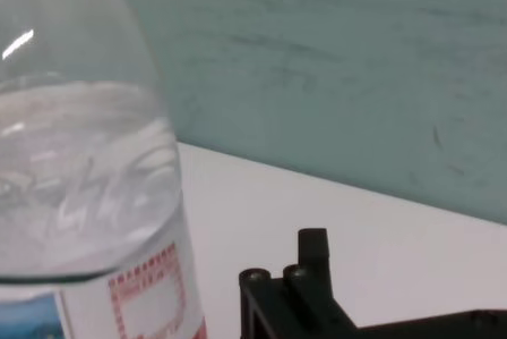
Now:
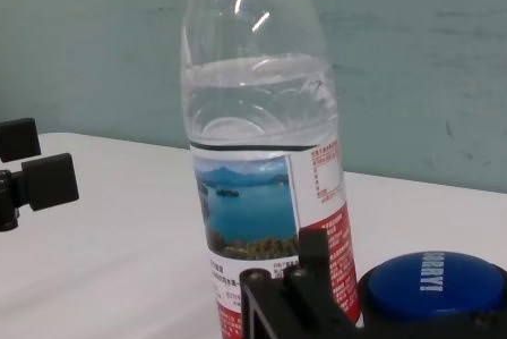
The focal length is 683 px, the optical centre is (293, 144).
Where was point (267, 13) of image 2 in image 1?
[30, 29]
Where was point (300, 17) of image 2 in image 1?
[101, 39]
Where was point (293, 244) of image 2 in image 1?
out of view
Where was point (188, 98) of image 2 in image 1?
out of view
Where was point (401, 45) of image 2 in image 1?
[378, 28]
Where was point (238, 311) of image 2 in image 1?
out of view
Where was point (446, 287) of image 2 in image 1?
out of view
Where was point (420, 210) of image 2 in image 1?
[391, 244]
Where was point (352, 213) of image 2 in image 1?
hidden
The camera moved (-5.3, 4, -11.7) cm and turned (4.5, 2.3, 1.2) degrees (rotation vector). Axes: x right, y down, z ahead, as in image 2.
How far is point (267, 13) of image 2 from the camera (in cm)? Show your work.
In image 1: (30, 29)
Lens distortion: small
Corrected for the turn = (30, 29) rotated by (-4.5, -2.3, -1.2) degrees = (-1, 88)
Disparity in x = -1 - 267 = -268 px
Pixels from centre = -1 - 293 = -294 px
Depth = (focal length · move right - pixels from centre · move ahead) / disparity = (683 · (-5.3) - (-294) · (-11.7)) / (-268) = (-3619.9 - 3439.8) / (-268) = -7059.7 / (-268) = 26.3 cm
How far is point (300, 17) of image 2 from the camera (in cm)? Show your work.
In image 1: (101, 39)
Lens distortion: small
Corrected for the turn = (101, 39) rotated by (-4.5, -2.3, -1.2) degrees = (71, 97)
Disparity in x = 71 - 300 = -229 px
Pixels from centre = 71 - 293 = -222 px
Depth = (focal length · move right - pixels from centre · move ahead) / disparity = (683 · (-5.3) - (-222) · (-11.7)) / (-229) = (-3619.9 - 2597.4) / (-229) = -6217.3 / (-229) = 27.1 cm
